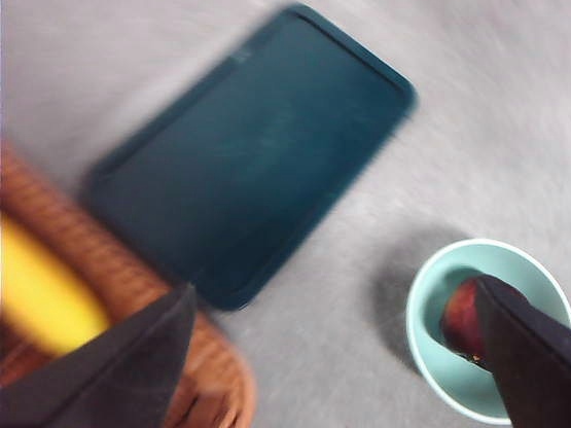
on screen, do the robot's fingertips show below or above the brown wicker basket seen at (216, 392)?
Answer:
The robot's fingertips appear above the brown wicker basket seen at (216, 392) in the picture.
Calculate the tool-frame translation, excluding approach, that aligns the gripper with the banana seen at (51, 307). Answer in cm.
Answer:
In the tool frame, pointing the fingers straight at the banana seen at (51, 307) calls for a shift of 17.7 centimeters to the left and 10.3 centimeters down.
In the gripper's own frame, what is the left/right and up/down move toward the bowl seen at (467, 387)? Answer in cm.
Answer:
To line the gripper up with the bowl seen at (467, 387) in its own frame, it should move 9.5 centimeters to the right and 19.2 centimeters down.
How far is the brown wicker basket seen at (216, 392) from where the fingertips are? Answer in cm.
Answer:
The fingertips are 20.8 centimeters from the brown wicker basket seen at (216, 392).
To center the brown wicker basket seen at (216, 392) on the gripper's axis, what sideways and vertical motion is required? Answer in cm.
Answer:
To line the gripper up with the brown wicker basket seen at (216, 392) in its own frame, it should move 7.5 centimeters to the left and 15.2 centimeters down.
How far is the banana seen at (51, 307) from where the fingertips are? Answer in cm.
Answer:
The fingertips are 24.8 centimeters from the banana seen at (51, 307).
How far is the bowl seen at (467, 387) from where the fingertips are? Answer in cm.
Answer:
The fingertips are 27.0 centimeters from the bowl seen at (467, 387).
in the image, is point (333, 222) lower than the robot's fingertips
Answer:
No.
